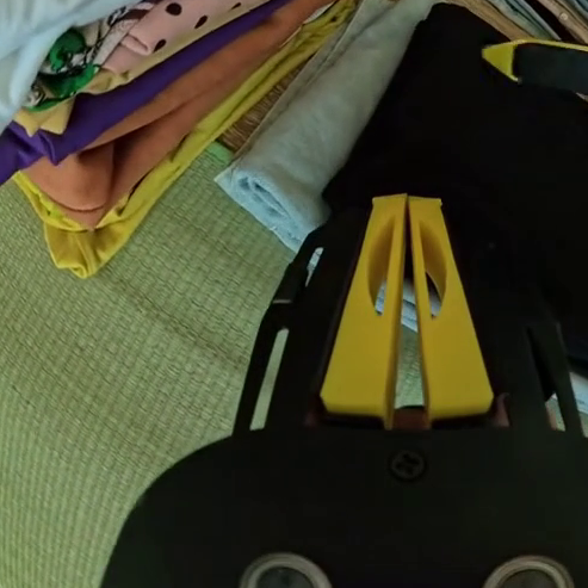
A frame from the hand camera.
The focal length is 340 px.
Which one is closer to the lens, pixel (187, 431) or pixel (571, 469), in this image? pixel (571, 469)
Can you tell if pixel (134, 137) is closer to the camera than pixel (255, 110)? yes
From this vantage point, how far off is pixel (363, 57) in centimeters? 24.3 cm
